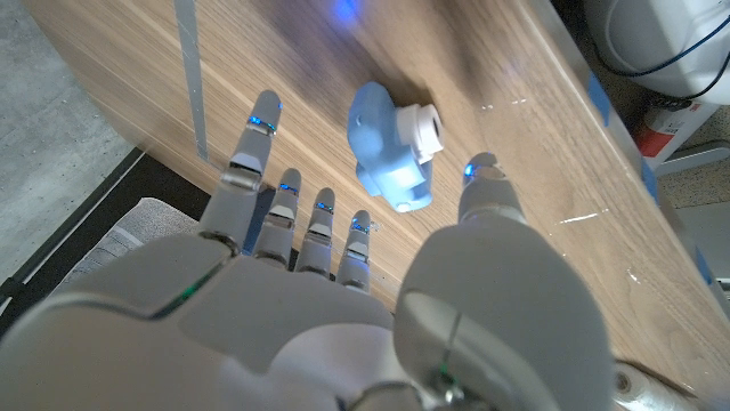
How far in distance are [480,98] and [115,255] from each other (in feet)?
2.35

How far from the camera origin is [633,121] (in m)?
0.80

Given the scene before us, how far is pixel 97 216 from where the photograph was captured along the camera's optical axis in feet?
1.86

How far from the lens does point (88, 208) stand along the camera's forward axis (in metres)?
0.56

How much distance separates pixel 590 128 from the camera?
13.9 cm

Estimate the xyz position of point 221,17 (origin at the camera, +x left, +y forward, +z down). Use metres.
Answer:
(0.104, 0.191, -0.135)

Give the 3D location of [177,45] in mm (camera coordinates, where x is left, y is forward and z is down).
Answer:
(173, 240, -146)

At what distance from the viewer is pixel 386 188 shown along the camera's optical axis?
16.3 cm

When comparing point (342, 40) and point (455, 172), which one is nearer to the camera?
point (342, 40)

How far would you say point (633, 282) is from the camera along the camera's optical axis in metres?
0.22

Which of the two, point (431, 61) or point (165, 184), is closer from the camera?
point (431, 61)

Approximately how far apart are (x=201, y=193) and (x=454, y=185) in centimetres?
67.8

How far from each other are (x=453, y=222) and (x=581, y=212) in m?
0.11

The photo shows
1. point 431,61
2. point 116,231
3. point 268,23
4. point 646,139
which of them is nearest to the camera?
point 431,61

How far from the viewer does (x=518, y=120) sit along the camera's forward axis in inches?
6.02

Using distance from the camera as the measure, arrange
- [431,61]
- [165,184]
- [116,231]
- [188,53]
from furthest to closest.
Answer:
1. [165,184]
2. [116,231]
3. [188,53]
4. [431,61]

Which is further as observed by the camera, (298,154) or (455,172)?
(298,154)

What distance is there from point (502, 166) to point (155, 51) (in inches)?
13.72

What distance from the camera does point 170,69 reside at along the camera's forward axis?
277 mm

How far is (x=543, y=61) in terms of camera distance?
12.5 cm

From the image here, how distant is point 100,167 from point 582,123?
937mm

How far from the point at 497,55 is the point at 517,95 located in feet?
0.08

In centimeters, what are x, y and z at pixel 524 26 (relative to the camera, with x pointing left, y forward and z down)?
(-7.6, 11.8, -7.9)
